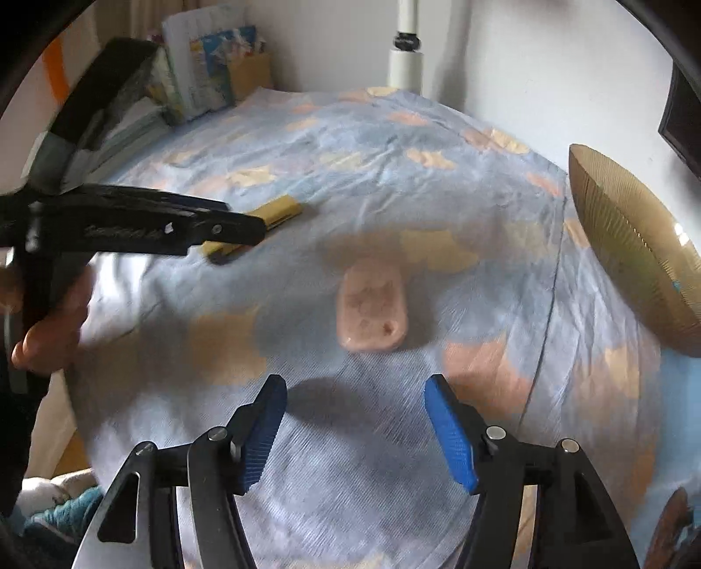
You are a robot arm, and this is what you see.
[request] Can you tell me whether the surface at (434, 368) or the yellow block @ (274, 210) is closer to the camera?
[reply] The surface at (434, 368) is closer to the camera.
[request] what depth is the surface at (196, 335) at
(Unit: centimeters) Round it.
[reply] It's about 14 cm away.
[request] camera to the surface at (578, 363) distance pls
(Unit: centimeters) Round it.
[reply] Around 12 cm.
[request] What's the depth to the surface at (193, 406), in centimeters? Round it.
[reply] The camera is 12 cm from the surface at (193, 406).
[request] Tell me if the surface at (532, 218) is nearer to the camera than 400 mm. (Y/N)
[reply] Y
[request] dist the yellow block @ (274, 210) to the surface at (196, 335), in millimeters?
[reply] It comes to 103 mm.
